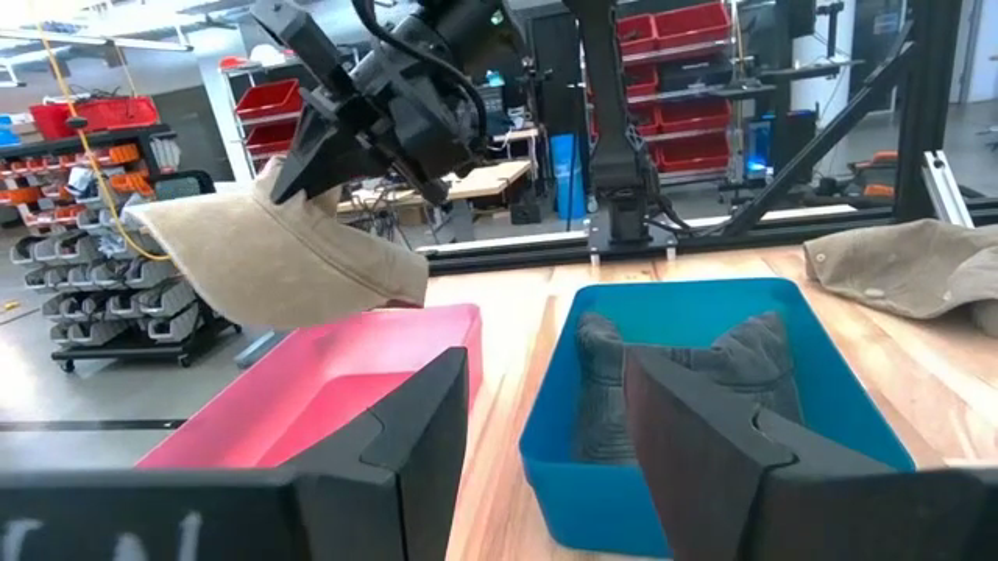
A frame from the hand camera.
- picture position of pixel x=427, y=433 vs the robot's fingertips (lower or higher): Lower.
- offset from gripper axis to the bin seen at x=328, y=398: Left by 7 in and down by 9 in.
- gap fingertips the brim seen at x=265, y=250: 12 in.
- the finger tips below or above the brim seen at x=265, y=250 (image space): Below.
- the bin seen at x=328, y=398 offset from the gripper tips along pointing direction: 13 in.
